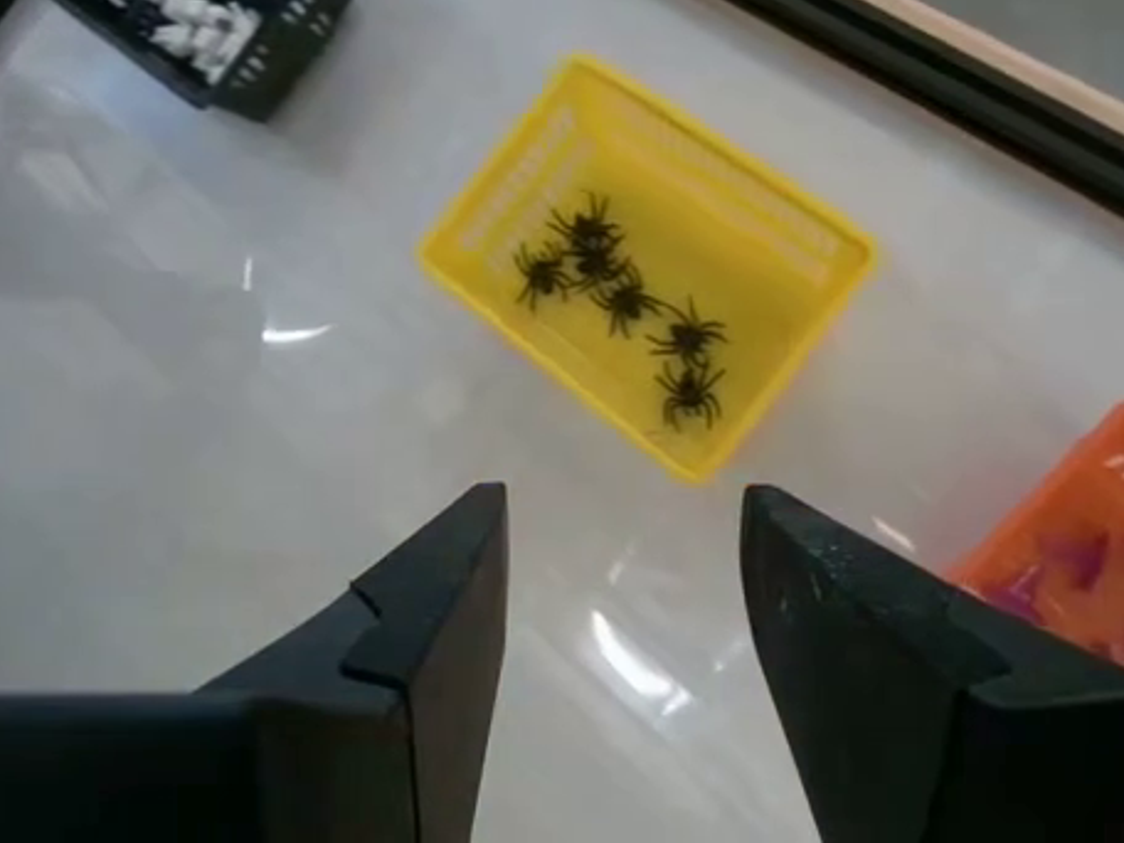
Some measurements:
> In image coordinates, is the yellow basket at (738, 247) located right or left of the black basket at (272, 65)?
Right
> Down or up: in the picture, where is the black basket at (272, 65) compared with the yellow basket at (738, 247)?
Up
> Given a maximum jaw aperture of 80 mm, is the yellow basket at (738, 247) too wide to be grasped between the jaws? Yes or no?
Yes
